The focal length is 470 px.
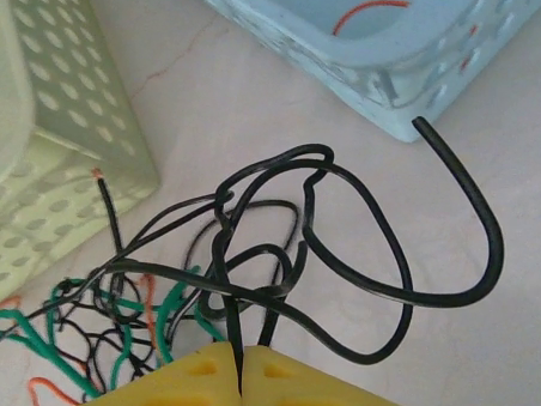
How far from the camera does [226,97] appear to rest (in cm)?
21.5

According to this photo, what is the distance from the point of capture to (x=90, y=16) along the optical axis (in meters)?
0.25

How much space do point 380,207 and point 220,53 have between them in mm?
107

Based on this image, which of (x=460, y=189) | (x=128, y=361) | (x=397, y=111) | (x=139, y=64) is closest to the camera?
(x=397, y=111)

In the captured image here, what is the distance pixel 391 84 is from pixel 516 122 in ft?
0.22

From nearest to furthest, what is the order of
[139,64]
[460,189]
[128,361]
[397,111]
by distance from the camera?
[397,111] → [460,189] → [128,361] → [139,64]

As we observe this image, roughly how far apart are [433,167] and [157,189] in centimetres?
12.1

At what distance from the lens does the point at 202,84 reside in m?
0.22

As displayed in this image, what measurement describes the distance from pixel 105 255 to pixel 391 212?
0.14 metres

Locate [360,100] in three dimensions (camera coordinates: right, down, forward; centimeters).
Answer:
(3.0, -3.4, 15.8)

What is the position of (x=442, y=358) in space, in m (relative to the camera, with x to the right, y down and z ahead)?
(0.056, 0.051, 0.158)

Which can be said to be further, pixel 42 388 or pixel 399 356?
pixel 42 388

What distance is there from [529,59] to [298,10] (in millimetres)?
95

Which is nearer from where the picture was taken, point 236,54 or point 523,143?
point 523,143

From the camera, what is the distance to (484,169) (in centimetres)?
16.6

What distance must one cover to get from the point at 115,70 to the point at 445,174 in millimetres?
173

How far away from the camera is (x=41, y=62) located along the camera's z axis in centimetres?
16.9

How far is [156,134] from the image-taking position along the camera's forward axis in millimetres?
228

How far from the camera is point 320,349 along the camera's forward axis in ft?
0.57

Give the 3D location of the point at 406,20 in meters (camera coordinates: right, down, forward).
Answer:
(0.028, -0.038, 0.101)

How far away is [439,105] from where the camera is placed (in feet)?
0.54

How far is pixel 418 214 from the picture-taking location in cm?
17.1

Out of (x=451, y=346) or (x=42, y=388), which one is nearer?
(x=451, y=346)
